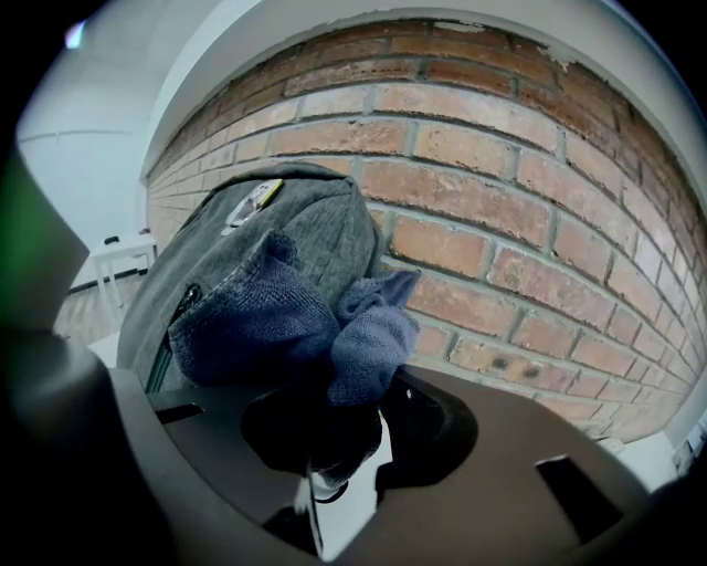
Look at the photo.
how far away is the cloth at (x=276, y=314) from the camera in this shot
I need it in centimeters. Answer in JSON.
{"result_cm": 8}
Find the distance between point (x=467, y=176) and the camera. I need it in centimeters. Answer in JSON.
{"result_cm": 14}
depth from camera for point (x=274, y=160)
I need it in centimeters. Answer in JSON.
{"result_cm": 23}
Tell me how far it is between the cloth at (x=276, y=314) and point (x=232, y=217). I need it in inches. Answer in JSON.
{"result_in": 5}
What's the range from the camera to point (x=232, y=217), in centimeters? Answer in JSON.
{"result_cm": 14}
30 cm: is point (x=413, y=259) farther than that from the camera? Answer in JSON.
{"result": false}
